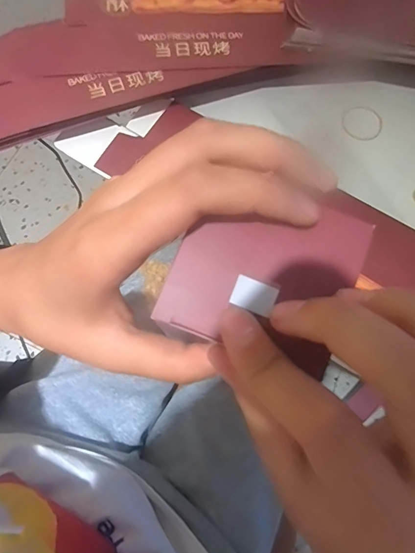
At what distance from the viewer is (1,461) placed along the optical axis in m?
0.372

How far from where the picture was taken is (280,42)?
0.412 metres

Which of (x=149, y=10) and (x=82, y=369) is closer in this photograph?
(x=149, y=10)

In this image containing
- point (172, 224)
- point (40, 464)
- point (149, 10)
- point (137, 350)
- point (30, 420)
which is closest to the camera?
point (172, 224)

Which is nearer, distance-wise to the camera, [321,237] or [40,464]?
[321,237]

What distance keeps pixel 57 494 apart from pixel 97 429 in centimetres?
11.5

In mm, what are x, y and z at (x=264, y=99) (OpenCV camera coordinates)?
(64, -201, 428)

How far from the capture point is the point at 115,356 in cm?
14.9

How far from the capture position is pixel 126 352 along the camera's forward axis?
0.483 feet

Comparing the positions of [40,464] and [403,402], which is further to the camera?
[40,464]

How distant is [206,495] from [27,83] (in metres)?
0.495

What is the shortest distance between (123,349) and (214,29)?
0.400m

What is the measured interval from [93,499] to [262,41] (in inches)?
19.85

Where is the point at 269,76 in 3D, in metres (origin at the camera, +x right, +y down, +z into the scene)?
(0.070, -0.225, 0.425)

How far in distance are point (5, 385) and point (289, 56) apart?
51.5 centimetres

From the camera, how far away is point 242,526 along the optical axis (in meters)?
0.445

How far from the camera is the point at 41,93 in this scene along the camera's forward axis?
1.299 feet

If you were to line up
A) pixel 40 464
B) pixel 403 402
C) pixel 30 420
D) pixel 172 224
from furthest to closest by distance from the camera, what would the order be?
pixel 30 420, pixel 40 464, pixel 172 224, pixel 403 402

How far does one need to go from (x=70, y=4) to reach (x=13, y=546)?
0.500 meters

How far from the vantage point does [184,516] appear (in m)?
0.431

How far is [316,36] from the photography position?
389mm

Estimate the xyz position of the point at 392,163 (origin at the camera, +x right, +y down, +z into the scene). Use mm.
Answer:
(203, -124, 416)

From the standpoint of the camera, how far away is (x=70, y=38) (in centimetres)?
39.7
